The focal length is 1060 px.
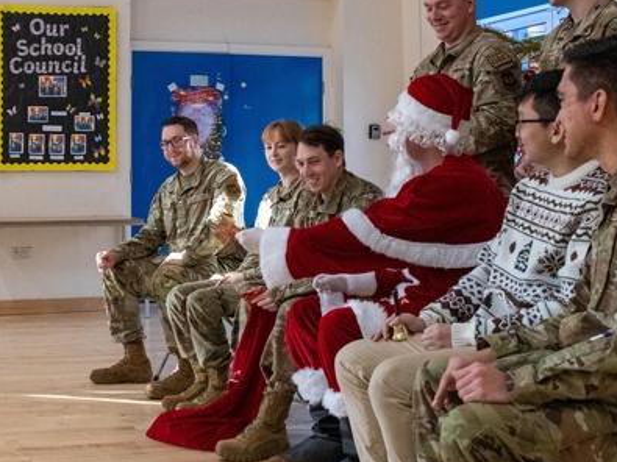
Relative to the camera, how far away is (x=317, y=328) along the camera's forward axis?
10.7ft

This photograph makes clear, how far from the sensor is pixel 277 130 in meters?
4.36

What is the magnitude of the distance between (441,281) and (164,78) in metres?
5.95

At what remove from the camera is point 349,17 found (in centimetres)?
879

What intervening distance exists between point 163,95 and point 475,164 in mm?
5893

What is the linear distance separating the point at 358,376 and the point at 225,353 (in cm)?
171

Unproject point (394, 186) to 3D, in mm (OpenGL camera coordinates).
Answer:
(246, 134, -3164)

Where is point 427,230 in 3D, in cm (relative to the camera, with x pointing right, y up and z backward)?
(30, 1, -285)

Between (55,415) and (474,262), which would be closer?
(474,262)

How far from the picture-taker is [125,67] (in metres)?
8.08

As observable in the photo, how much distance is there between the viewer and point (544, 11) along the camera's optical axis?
7.54 m

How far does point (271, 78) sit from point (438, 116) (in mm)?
6112

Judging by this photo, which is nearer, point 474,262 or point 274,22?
point 474,262

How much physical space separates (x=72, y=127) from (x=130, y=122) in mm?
536

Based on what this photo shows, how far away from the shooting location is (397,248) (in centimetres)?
284

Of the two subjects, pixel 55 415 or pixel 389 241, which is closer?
pixel 389 241

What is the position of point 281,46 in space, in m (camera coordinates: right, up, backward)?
(-0.22, 1.56, -8.88)

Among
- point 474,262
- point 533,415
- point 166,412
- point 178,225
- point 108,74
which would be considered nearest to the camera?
point 533,415

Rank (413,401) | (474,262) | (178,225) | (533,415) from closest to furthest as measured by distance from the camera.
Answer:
1. (533,415)
2. (413,401)
3. (474,262)
4. (178,225)

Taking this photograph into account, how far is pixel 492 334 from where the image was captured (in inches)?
89.9

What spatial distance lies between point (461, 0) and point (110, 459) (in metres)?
1.95

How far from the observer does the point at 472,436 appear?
2001 mm

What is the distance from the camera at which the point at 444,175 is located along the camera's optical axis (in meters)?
2.84
